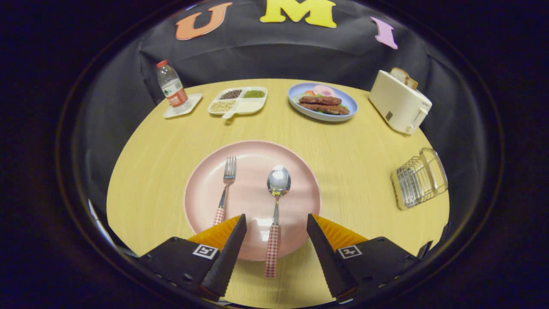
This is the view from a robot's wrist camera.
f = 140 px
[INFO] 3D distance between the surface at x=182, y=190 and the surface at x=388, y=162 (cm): 43.8
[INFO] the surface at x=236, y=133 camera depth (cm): 28.8
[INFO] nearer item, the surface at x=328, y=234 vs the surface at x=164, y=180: surface at x=328, y=234
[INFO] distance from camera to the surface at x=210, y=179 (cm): 20.9
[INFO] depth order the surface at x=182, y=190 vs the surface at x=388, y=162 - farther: surface at x=388, y=162
